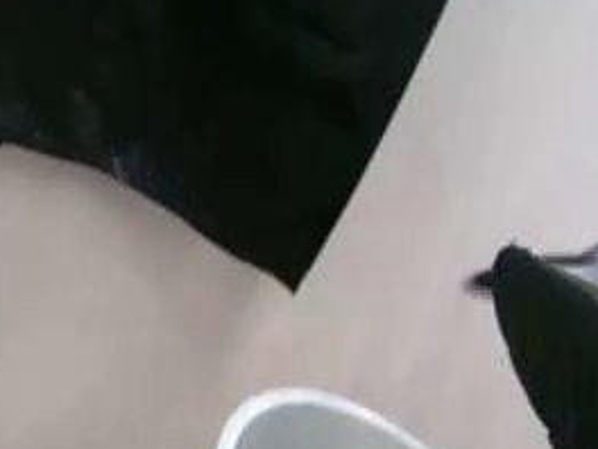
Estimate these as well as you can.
The surface at (41, 388) lies at roughly 53.8 cm from the camera.
From the lens, the surface at (261, 366) is about 63.0 cm away.
The depth at the surface at (12, 30) is 36.4 cm.
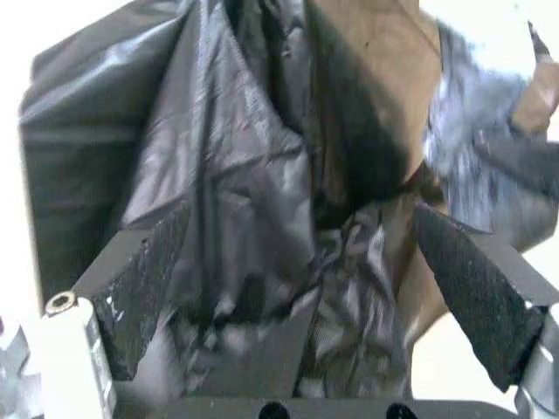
The surface at (471, 286) lies at roughly 9.0 cm from the camera.
From the lens, the surface at (479, 330) is about 8.7 cm away.
The depth at the surface at (146, 119) is 17.0 cm.
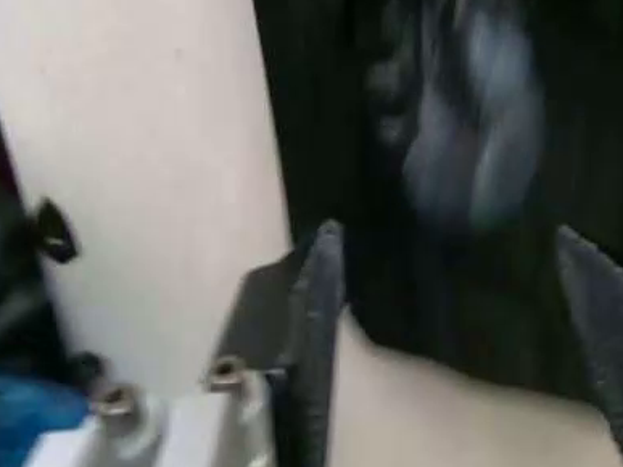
The surface at (44, 176) lies at roughly 65.6 cm from the camera.
From the lens, the surface at (419, 8) is about 33.2 cm away.
The depth at the surface at (351, 163) is 38.9 cm.
